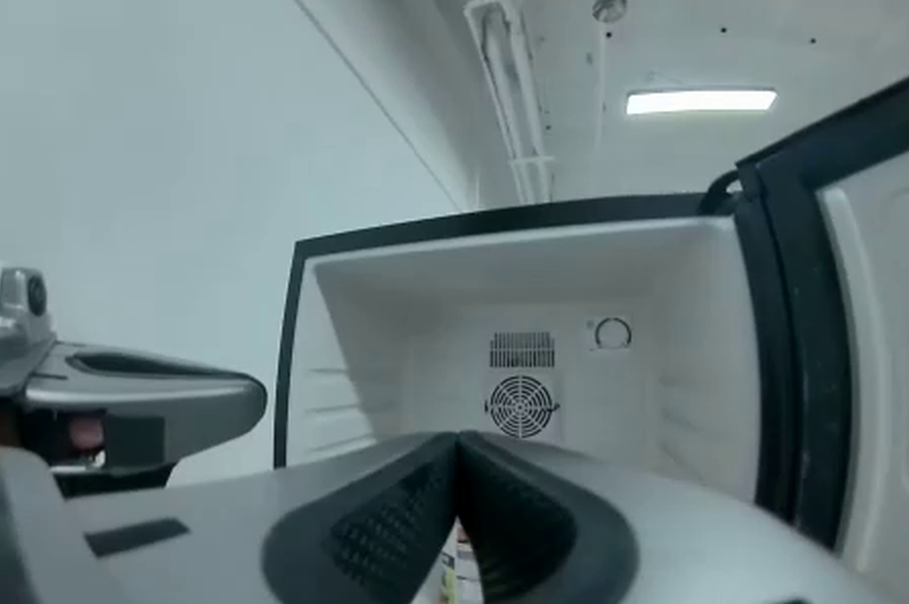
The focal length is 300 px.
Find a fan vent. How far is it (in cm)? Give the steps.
Position in the image: (520, 404)
Opposite edges: (498, 383), (544, 429)
Size in the image = sqrt((544 - 498)^2 + (429 - 383)^2) = 65 px
True size ≈ 8.7 cm
Distance = focal length * true size / size in the image = 300 * 8.7 / 65 = 40.2 cm
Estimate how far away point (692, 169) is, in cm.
380.3
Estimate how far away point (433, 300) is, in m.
0.422
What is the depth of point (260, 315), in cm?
72.0
